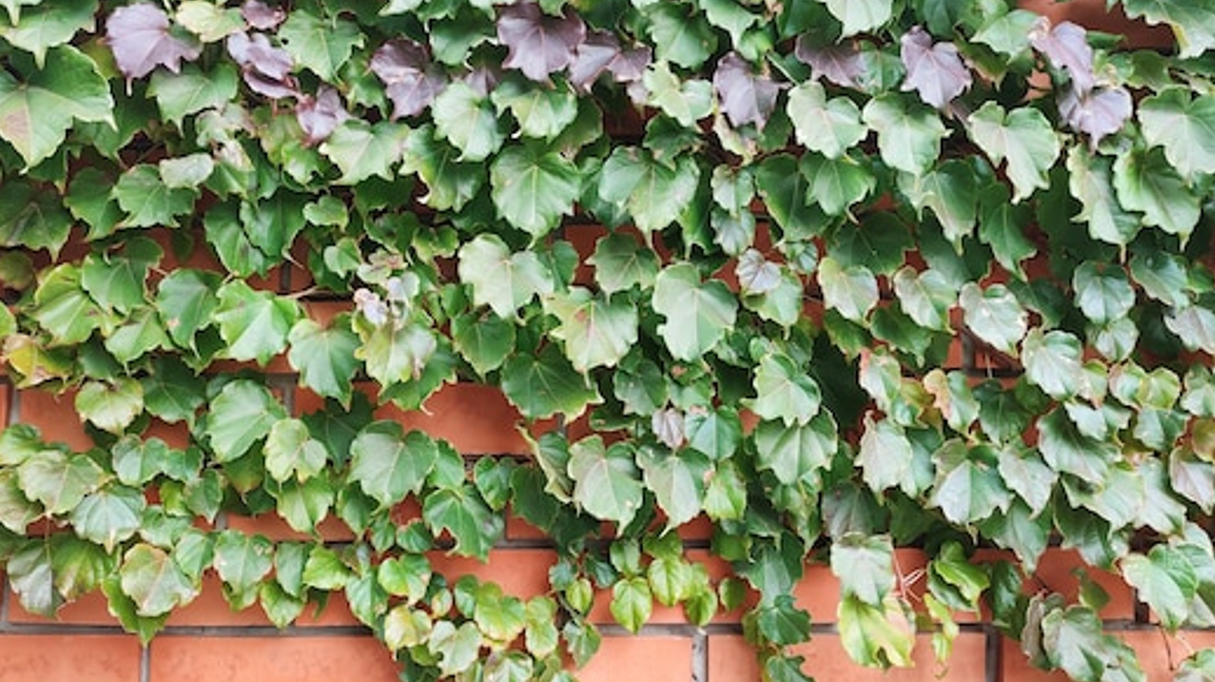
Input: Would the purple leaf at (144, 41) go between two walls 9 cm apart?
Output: yes
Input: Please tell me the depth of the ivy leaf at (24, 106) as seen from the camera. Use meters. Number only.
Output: 1.28
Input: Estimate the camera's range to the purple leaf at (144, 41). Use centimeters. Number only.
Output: 128
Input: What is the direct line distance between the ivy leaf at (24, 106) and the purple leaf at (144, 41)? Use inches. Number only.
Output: 4
